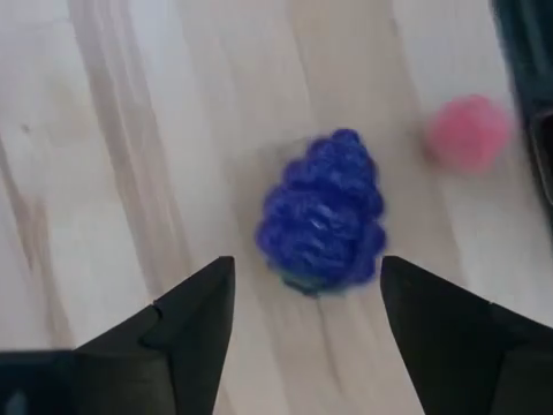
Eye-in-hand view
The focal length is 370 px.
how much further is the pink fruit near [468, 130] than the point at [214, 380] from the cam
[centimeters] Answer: 6.0 centimeters
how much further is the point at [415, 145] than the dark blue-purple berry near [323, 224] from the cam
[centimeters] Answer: 4.0 centimeters
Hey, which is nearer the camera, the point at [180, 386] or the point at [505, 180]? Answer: the point at [180, 386]
